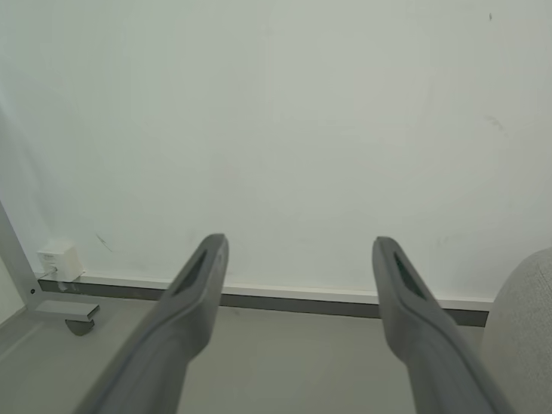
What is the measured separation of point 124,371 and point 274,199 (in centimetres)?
71.5

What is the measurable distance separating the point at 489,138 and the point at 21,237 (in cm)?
119.7

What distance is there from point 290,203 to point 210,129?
221mm

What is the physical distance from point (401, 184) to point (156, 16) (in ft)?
1.795

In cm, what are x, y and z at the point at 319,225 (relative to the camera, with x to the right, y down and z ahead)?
(9.0, 3.8, 77.3)

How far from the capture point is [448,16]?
0.556 m

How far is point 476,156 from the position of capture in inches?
24.47

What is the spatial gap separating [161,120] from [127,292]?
50.5cm

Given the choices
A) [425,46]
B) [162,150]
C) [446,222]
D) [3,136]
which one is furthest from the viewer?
[3,136]

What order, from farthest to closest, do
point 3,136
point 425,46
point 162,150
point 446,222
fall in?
point 3,136 > point 162,150 > point 446,222 > point 425,46

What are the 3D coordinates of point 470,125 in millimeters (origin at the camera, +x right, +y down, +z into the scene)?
(329, -138, 606)

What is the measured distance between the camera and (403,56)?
0.598m

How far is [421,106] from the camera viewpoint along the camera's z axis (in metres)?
0.620

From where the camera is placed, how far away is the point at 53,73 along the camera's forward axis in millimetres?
825

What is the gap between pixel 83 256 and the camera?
3.405ft

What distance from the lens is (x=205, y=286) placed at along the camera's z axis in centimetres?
9.2

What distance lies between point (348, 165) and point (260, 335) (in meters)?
0.430

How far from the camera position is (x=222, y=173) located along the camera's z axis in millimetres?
794

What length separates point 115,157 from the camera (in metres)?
0.864

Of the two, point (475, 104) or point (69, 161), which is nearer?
point (475, 104)

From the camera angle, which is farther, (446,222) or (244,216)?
(244,216)

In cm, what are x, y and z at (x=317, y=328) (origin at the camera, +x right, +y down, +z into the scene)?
(9.2, 27.6, 82.3)

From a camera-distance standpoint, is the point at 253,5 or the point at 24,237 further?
the point at 24,237
